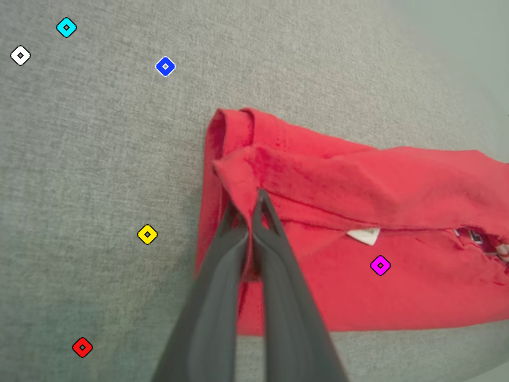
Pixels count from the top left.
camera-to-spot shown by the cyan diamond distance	9.9 centimetres
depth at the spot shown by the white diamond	8.9 centimetres
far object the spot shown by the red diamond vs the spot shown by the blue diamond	the spot shown by the blue diamond
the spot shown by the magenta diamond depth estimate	16.7 centimetres
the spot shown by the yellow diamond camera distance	10.0 centimetres
